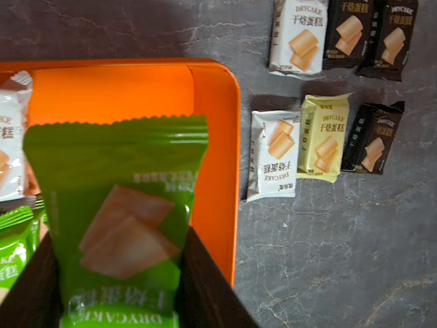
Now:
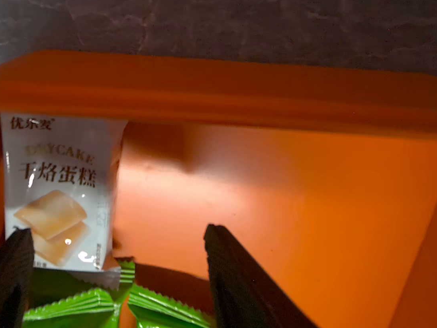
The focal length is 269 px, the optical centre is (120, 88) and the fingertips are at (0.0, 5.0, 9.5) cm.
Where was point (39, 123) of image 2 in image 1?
out of view
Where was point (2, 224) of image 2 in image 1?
out of view
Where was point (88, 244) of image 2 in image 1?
[12, 178]
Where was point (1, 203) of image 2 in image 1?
out of view
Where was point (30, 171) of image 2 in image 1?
out of view
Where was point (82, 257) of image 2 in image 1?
[8, 188]
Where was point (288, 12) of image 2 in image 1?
[108, 32]
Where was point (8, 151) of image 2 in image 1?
out of view
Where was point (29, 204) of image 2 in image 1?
out of view
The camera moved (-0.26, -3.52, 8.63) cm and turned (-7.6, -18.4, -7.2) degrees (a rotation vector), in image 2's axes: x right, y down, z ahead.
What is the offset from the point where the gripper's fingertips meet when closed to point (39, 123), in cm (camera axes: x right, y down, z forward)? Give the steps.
Match in image 1: out of view, so can't triangulate
Estimated depth ≈ 10.0 cm
Right of the camera = (x − centre x) × depth ÷ focal length = (39 − 120) × 10.0 ÷ 269 = -3.0 cm
Down from the camera = (y − centre y) × depth ÷ focal length = (123 − 88) × 10.0 ÷ 269 = 1.3 cm
From the fingertips = (right, down, depth) − fingertips = (-3.0, 1.3, 10.0) − (0.0, 5.0, 9.5) = (-3.0, -3.7, 0.5) cm
Between the fingers? no
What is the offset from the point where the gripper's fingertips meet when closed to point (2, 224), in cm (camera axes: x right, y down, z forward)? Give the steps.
Match in image 1: out of view, so can't triangulate
Estimated depth ≈ 11.9 cm
Right of the camera ≈ -5.2 cm
Down from the camera ≈ 5.6 cm
From the fingertips = (right, down, depth) − fingertips = (-5.2, 5.6, 11.9) − (0.0, 5.0, 9.5) = (-5.2, 0.6, 2.4) cm
Between the fingers? no
